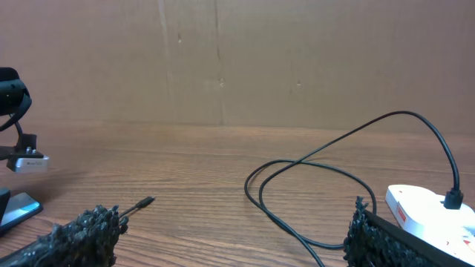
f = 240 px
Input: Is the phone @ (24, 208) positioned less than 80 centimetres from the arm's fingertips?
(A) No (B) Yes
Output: B
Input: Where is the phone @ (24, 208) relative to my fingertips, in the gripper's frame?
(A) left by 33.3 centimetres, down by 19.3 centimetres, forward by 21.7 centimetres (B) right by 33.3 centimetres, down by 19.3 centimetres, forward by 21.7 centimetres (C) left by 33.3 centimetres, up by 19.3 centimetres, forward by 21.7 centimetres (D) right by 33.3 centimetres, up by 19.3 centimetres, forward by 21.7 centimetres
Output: A
